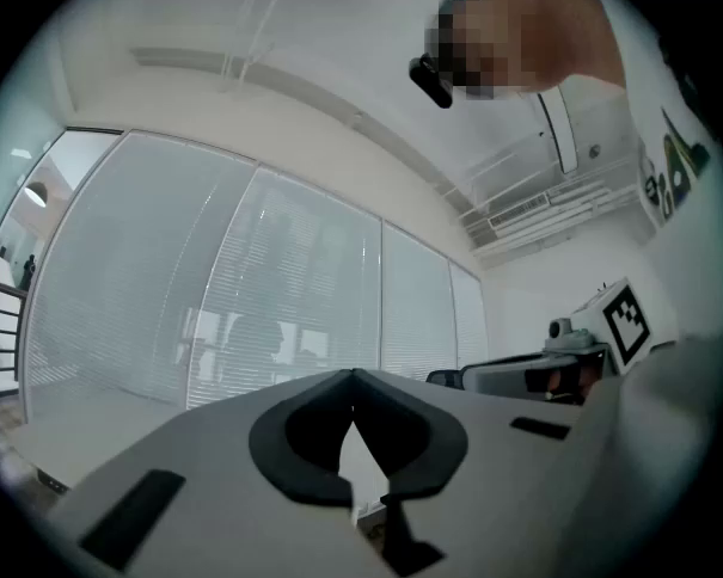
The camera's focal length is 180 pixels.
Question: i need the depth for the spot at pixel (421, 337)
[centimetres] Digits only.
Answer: 150.3

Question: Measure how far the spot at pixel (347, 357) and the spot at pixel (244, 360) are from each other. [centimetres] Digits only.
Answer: 58.0

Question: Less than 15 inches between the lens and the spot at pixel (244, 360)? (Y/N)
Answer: N

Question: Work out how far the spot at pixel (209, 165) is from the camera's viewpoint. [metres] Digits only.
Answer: 0.781

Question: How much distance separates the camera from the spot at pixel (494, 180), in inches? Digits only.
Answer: 83.2

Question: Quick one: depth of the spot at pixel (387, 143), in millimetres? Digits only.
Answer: 1946

